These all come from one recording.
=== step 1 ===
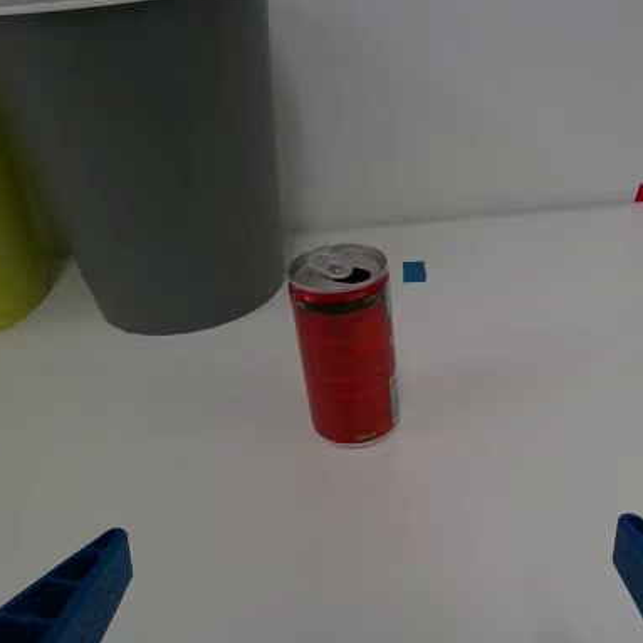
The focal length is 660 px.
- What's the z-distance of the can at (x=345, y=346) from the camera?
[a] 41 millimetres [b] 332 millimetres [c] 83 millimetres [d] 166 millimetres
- [b]
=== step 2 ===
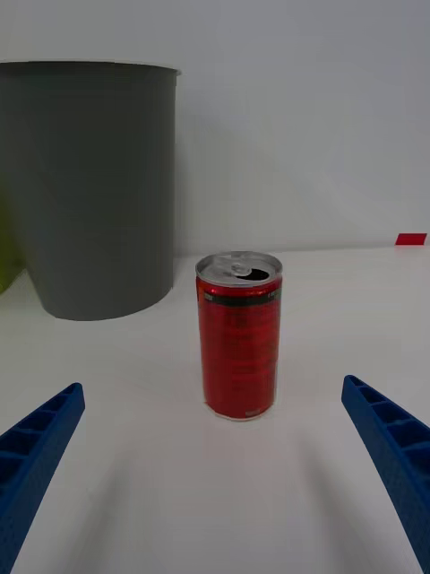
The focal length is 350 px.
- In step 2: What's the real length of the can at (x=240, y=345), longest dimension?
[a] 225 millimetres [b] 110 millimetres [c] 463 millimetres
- [b]
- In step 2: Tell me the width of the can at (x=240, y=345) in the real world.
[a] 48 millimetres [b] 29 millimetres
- [a]
